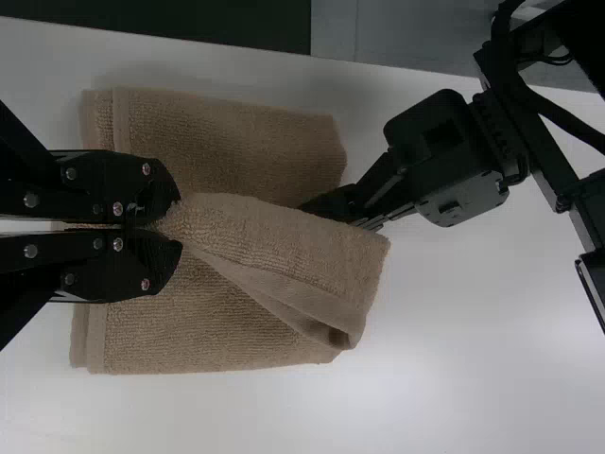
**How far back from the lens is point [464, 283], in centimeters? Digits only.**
39.3

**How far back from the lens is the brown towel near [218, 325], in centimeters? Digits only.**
29.3

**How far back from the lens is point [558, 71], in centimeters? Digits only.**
136.4

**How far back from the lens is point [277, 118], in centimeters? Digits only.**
29.7

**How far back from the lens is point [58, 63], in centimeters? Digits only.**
25.1

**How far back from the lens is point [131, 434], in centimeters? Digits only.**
30.6

